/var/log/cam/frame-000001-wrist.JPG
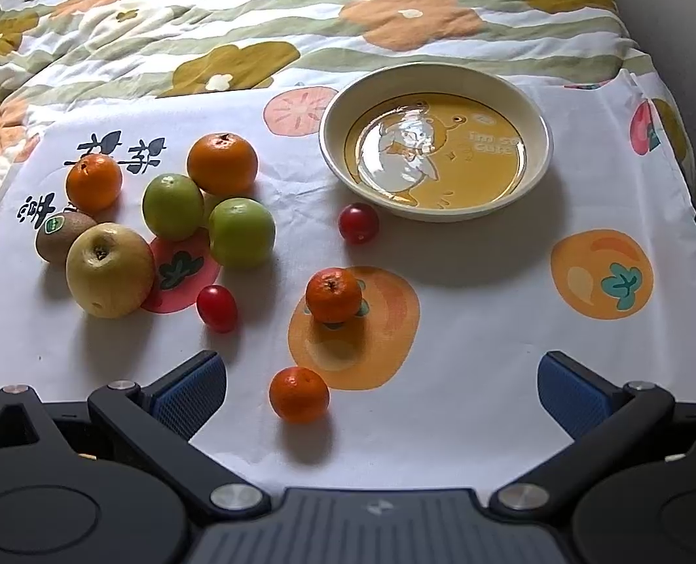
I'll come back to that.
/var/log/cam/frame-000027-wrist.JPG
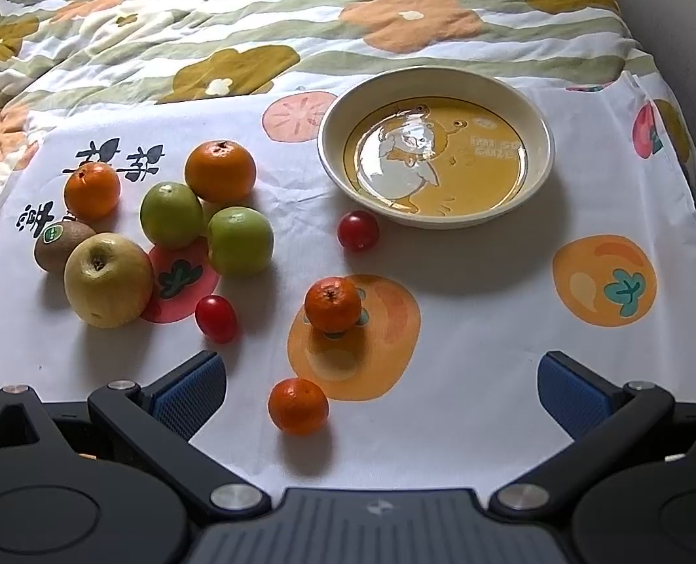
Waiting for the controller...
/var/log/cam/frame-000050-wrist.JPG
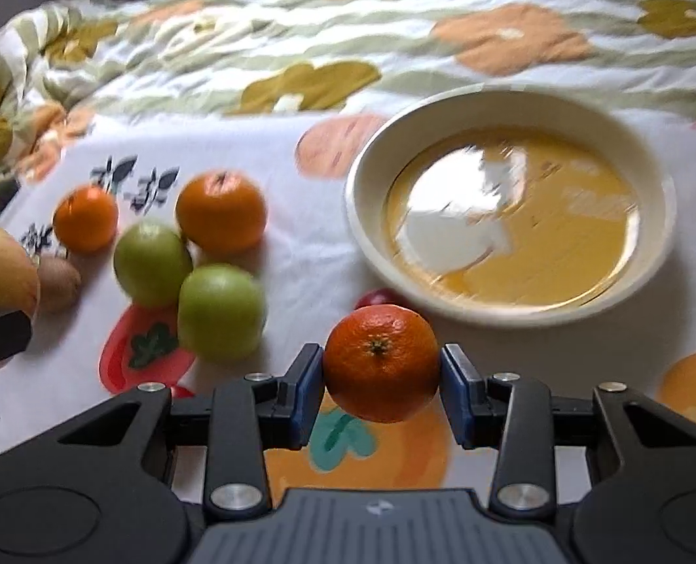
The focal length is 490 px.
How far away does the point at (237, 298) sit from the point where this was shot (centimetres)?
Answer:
About 25.1 centimetres
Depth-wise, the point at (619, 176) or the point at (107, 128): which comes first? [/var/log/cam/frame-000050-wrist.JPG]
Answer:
The point at (619, 176)
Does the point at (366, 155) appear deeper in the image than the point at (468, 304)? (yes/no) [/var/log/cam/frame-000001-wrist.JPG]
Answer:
Yes
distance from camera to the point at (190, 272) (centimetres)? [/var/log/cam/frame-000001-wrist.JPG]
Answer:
About 37.9 centimetres
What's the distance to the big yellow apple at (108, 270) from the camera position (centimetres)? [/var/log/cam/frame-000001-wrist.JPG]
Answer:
About 32.3 centimetres
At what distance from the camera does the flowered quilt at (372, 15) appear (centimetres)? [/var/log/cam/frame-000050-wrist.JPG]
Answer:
About 89.7 centimetres
